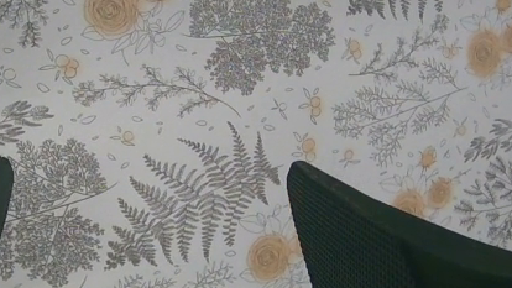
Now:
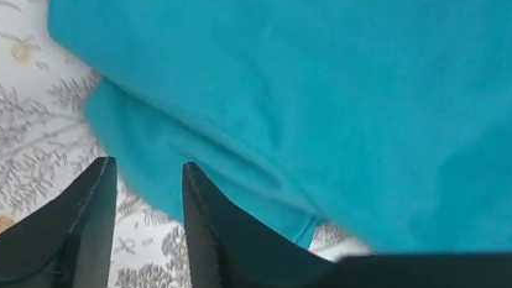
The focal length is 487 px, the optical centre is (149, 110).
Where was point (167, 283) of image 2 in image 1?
out of view
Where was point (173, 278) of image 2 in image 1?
out of view
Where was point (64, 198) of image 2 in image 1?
on the gripper
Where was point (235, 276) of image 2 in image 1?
on the gripper
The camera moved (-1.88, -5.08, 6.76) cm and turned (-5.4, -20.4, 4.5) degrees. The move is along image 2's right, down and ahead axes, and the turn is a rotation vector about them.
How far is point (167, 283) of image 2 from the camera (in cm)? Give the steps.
Same point in image 1: out of view, so can't triangulate
Estimated depth ≈ 28.6 cm
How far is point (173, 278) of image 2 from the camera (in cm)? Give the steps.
Same point in image 1: out of view, so can't triangulate
Estimated depth ≈ 28.6 cm
